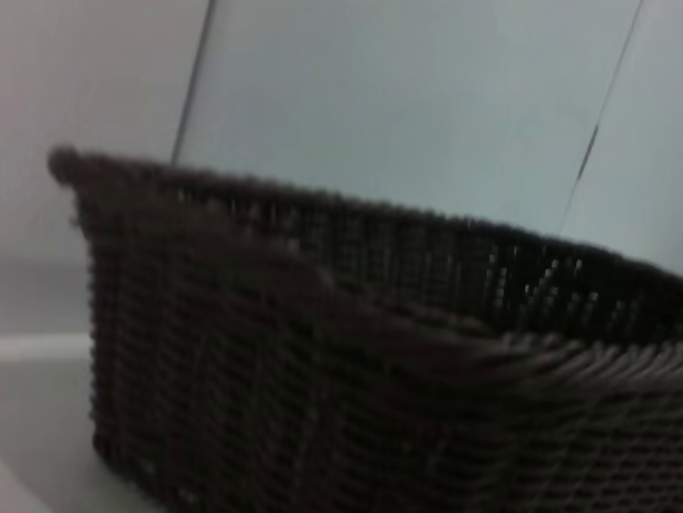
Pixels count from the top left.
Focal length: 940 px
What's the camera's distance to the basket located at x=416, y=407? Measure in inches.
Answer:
10in.
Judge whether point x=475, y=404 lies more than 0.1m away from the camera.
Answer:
yes
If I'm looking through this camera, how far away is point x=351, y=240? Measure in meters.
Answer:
Somewhere near 0.46m.
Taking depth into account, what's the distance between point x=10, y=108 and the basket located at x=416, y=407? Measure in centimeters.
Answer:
Estimated: 25cm.
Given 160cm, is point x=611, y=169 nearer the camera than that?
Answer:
yes
